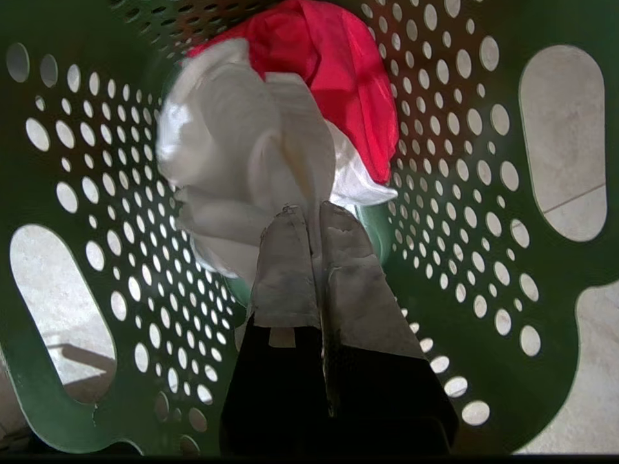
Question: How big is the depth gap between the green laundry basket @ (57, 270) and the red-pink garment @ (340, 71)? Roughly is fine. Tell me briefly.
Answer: My estimate is 13cm.

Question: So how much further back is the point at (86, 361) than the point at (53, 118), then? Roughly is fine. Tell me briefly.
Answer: Around 32cm, I think.

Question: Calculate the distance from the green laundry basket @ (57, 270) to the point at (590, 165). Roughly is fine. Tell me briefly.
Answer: I get 73cm.

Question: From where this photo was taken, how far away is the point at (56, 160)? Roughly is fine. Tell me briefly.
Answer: It's 25cm away.

